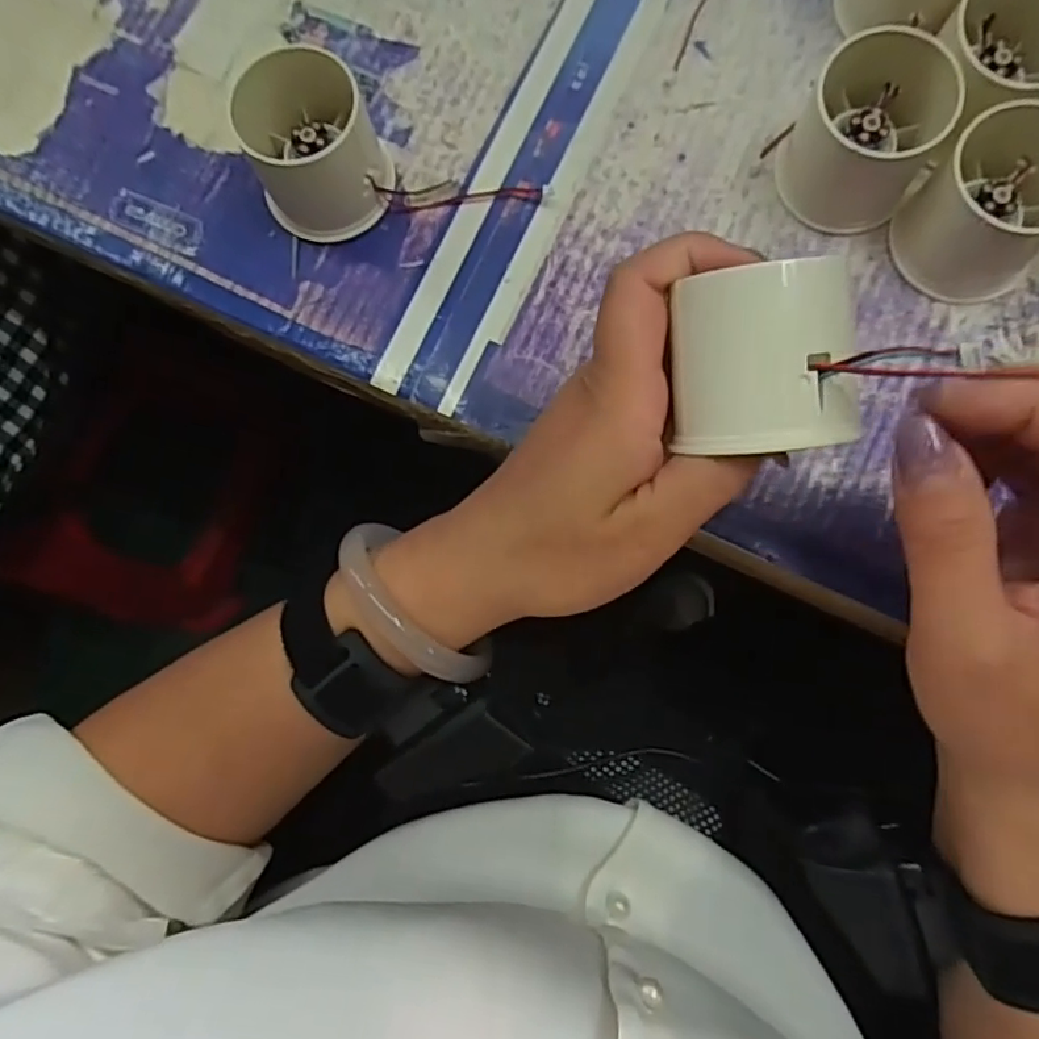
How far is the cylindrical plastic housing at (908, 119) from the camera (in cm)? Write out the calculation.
Edge pixels: (929, 34), (802, 223)
Real span ~ 9.0 cm
Span in pixels = sqrt((929 - 802)**2 + (223 - 34)**2) = 228 px
Focal length ~ 730 px
Depth = focal length * real span / span in pixels = 730 * 9.0 / 228 = 28.8 cm
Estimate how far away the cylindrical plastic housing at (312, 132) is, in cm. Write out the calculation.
Edge pixels: (270, 51), (354, 237)
Real span ~ 8.5 cm
Span in pixels = sqrt((354 - 270)**2 + (237 - 51)**2) = 204 px
Depth = focal length * real span / span in pixels = 730 * 8.5 / 204 = 30.4 cm
